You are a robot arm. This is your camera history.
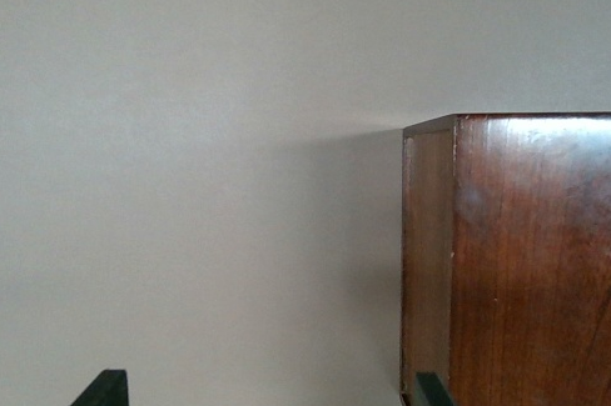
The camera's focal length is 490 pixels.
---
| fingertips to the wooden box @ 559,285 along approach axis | 23 cm. |
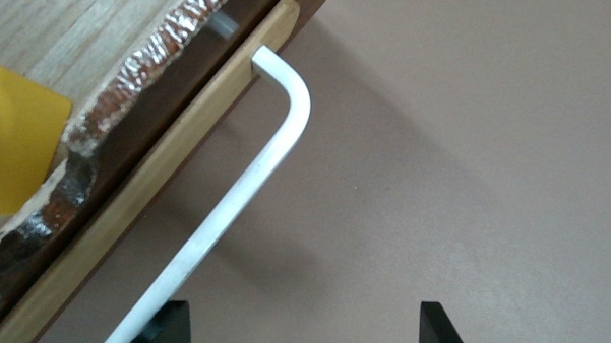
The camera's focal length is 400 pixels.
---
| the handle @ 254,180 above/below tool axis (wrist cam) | Up by 6 cm. |
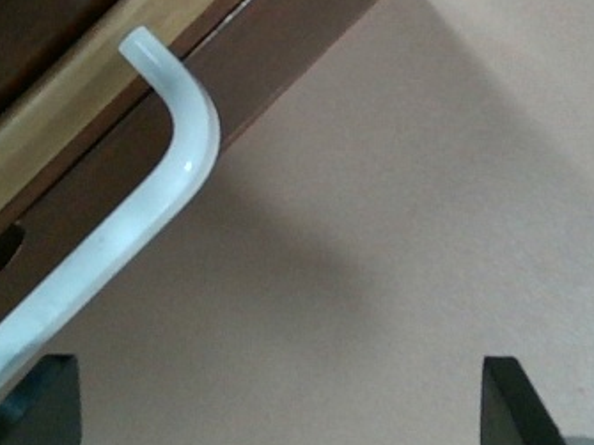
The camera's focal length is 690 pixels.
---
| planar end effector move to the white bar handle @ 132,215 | Left by 3 cm and up by 5 cm. |
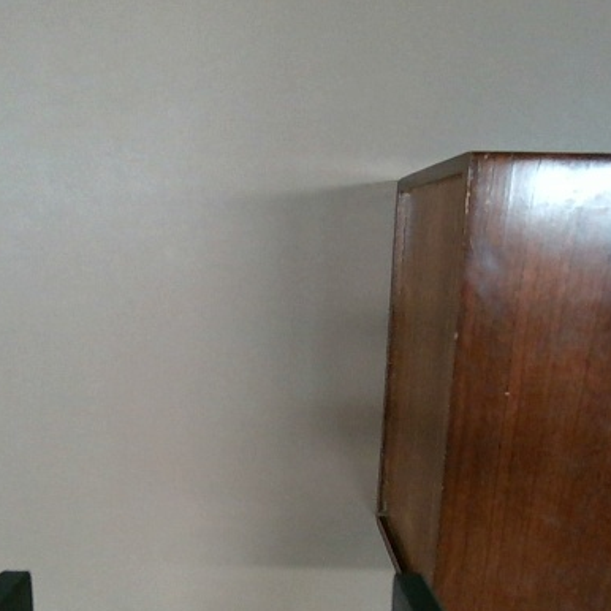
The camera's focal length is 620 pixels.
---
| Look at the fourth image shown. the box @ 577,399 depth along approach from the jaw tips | 24 cm. |
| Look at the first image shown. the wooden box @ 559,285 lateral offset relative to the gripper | Right by 22 cm. |
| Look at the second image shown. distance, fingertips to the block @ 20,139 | 16 cm. |
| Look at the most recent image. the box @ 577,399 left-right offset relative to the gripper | Right by 23 cm. |
